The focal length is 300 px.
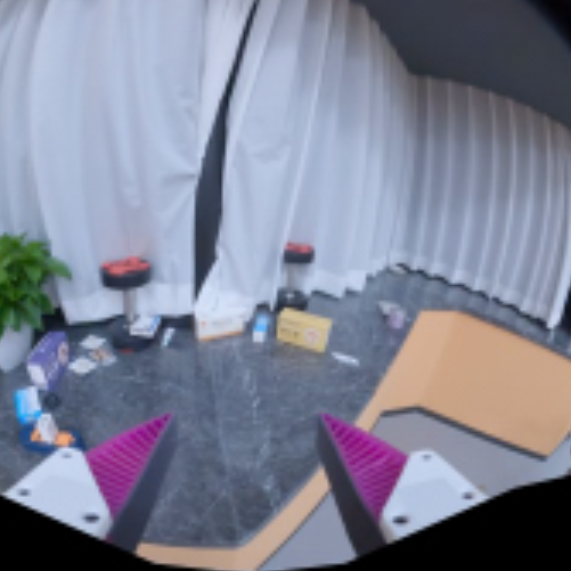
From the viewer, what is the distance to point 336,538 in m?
1.058

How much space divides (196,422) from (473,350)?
179.9cm

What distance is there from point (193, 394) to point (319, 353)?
1.483 feet

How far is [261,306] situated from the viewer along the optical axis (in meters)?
1.259

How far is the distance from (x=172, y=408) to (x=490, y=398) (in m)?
2.077

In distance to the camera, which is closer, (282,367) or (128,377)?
(128,377)

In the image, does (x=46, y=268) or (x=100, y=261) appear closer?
(x=46, y=268)

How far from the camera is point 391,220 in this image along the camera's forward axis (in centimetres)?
189.6

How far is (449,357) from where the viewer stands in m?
1.770

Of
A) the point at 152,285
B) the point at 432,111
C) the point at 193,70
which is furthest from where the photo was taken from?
the point at 432,111

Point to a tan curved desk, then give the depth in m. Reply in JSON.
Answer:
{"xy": [483, 377], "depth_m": 1.641}

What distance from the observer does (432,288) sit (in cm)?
185.9

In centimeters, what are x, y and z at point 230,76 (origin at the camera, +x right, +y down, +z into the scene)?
(-14.5, -65.2, 74.9)

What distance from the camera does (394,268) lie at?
6.991 ft

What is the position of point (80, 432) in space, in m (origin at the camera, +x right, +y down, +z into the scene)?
(-0.467, 0.339, 0.508)

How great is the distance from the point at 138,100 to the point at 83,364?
766 millimetres

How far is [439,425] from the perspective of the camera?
6.090 ft

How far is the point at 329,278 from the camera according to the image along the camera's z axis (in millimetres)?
1425

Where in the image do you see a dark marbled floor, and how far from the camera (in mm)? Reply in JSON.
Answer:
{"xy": [227, 401], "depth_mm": 718}
